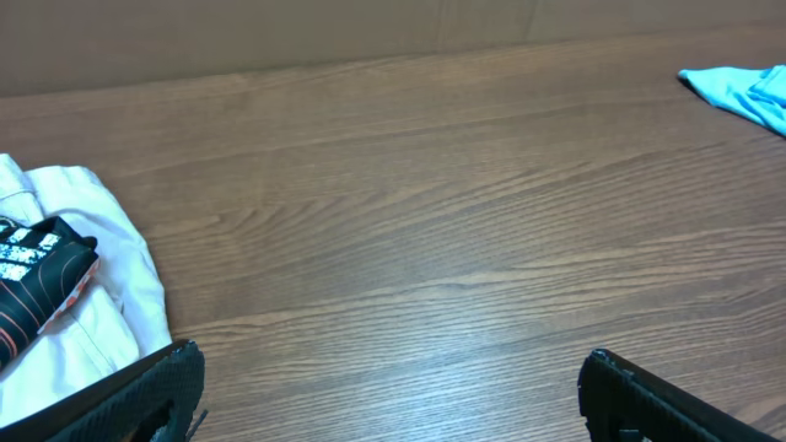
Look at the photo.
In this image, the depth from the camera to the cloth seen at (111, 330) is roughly 302mm.
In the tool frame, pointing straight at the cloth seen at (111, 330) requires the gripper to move down.
